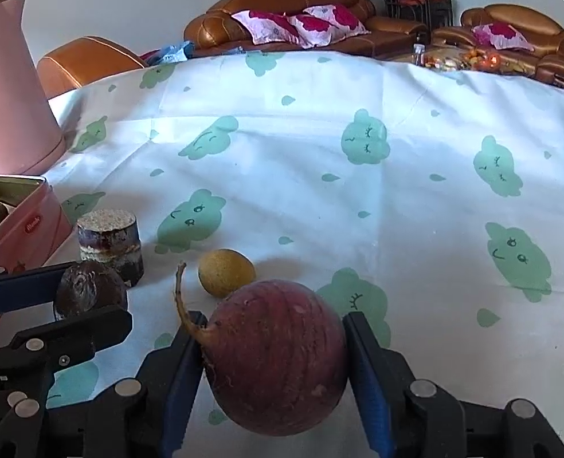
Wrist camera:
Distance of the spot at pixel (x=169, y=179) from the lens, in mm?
285 millimeters
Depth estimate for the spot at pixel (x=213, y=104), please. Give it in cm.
35 centimeters
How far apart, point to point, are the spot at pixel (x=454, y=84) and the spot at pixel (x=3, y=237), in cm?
39 centimeters
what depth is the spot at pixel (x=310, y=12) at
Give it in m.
2.53 meters
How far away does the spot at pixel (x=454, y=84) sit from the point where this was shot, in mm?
286 millimeters
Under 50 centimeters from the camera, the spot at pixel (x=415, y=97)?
yep
